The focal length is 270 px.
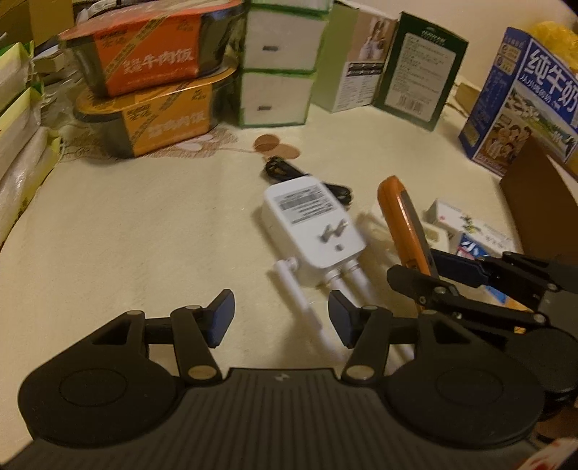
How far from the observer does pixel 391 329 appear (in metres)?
0.085

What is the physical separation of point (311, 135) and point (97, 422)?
36.6 centimetres

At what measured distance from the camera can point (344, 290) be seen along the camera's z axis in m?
0.205

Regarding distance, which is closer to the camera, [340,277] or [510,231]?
[340,277]

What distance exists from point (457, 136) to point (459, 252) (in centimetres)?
38.7

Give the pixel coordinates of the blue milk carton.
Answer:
(523, 97)

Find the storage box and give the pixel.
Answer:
(542,195)

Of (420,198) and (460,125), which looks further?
(460,125)

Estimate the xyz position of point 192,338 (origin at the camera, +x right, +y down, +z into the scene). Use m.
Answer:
(-0.028, 0.034, 0.077)

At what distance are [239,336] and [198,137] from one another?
252mm

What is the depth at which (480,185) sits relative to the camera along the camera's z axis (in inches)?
13.85

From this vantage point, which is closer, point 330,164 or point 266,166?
point 266,166

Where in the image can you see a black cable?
(285, 169)

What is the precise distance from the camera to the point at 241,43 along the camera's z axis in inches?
10.01

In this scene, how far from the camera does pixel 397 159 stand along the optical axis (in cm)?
34.8

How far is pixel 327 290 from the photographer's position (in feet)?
0.686

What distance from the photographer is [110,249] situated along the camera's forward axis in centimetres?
20.5

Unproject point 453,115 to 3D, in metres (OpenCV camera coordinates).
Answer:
(0.438, -0.289, 0.540)

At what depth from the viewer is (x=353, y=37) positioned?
302 millimetres

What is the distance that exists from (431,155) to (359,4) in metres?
0.285
